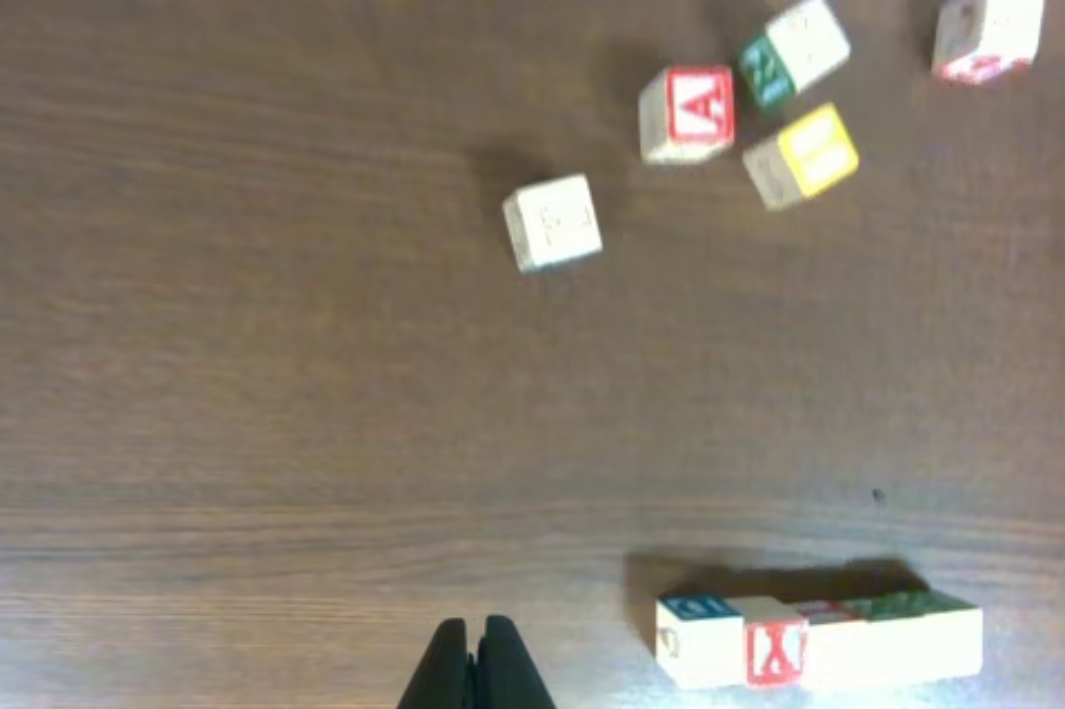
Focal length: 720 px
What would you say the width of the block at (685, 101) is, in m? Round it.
Probably around 0.04 metres.
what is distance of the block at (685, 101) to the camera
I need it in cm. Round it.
It's roughly 30 centimetres from the lens.
